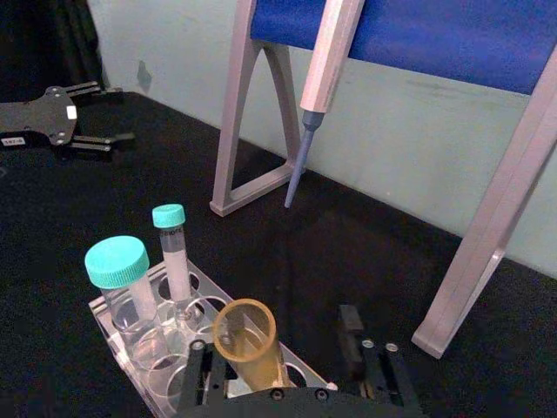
From the camera, how far is point column 405, row 227?

41.8 cm

From the camera, how far is point column 170, row 111?

72.4 cm

From the camera, how far is point column 427, row 128?

38.7 cm

From the camera, how far is point column 164, row 25?

64.3 cm

From the camera, how far is point column 524, row 367?

27.5 cm

From the camera, how far is point column 431, row 38?

23.6 cm

Check whether the distance from the camera to point column 307, row 205 exceeds 80 cm. (Y/N)

N

